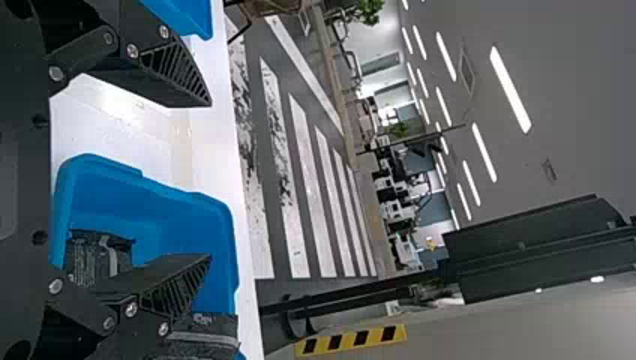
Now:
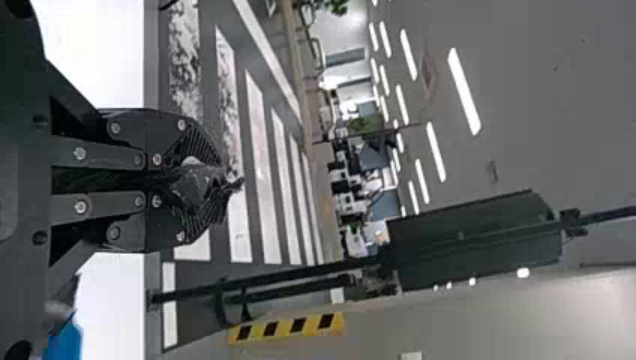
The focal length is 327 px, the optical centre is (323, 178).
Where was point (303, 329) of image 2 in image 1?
[367, 341]
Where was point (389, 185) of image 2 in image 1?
[436, 188]
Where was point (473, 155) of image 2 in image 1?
[525, 153]
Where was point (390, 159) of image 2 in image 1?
[435, 163]
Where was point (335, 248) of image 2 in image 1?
[386, 257]
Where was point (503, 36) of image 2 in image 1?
[548, 30]
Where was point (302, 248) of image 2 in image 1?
[354, 259]
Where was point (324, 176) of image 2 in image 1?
[370, 185]
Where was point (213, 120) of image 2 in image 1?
[266, 146]
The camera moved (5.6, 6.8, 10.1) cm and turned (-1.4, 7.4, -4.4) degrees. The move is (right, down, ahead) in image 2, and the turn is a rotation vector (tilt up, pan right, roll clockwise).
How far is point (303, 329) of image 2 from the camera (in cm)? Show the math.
Same point in image 1: (367, 341)
Lens distortion: small
With the camera's turn undone = (367, 341) rotated by (1.4, -7.4, 4.4) degrees = (312, 331)
Parallax in x = 312 - 303 = 9 px, too small to triangulate
Depth by eye ~ 207.9 cm
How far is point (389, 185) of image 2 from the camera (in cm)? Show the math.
Same point in image 1: (436, 188)
Lens distortion: small
With the camera's turn undone = (436, 188) rotated by (1.4, -7.4, 4.4) degrees = (390, 187)
Parallax in y = 187 - 185 = 2 px, too small to triangulate
Depth by eye ~ 1092.7 cm
